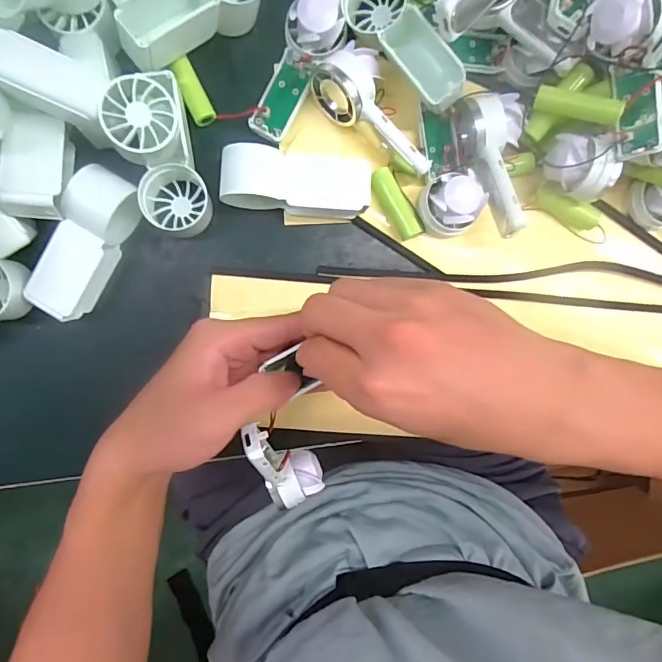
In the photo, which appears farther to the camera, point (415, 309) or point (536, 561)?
point (536, 561)

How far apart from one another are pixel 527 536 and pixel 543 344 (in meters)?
0.286

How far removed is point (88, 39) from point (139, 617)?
35.4cm

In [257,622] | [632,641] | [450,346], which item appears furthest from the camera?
[257,622]

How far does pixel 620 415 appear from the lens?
219 millimetres

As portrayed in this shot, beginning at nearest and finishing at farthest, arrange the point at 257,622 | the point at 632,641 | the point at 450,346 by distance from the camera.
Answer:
the point at 450,346 < the point at 632,641 < the point at 257,622

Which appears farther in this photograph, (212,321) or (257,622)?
(257,622)

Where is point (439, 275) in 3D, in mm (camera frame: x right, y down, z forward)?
(77, -39, 335)

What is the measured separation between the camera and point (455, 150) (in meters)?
0.323

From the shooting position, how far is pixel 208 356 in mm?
260

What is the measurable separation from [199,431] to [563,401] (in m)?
0.182

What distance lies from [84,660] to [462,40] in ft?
1.480

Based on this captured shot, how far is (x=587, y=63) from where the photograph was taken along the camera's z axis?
289 mm

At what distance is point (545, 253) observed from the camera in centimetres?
32.8

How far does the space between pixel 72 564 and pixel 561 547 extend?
39.5cm

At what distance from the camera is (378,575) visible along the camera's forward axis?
1.260 feet

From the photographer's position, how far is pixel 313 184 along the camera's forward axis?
0.303m

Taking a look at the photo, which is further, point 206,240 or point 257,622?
point 257,622

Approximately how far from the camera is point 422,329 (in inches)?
8.16

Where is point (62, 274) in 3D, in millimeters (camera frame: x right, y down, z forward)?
(-163, -35, 288)

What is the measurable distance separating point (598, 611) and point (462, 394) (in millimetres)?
189

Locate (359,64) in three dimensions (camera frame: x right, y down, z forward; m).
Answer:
(0.018, -0.165, 0.293)

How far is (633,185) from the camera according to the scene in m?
0.336
